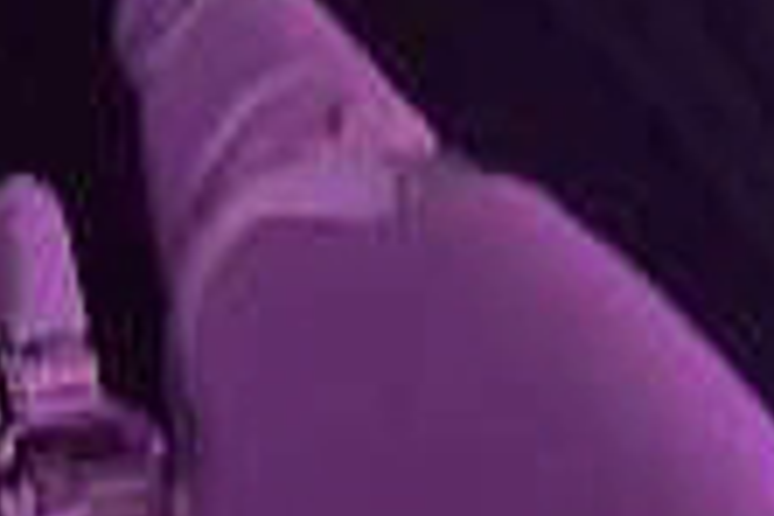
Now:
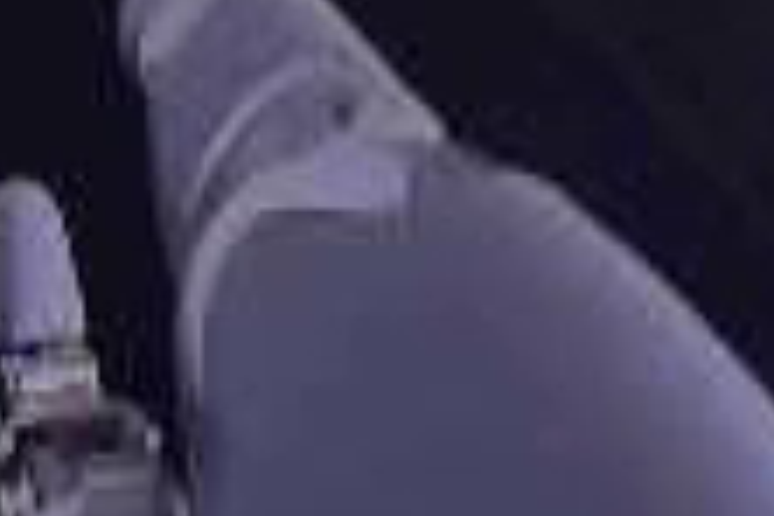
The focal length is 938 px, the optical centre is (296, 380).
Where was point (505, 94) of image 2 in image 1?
[461, 30]
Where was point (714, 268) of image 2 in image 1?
[668, 214]
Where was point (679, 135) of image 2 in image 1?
[636, 81]
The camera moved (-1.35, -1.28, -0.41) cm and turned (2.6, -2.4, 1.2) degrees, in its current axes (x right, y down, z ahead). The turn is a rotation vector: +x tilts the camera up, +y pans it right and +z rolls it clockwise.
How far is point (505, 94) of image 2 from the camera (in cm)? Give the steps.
Same point in image 1: (461, 30)
Lens distortion: too large to triangulate
Estimated depth ≈ 100.4 cm
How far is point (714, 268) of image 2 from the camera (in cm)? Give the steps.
Same point in image 1: (668, 214)
Lens distortion: too large to triangulate
Estimated depth ≈ 103.9 cm
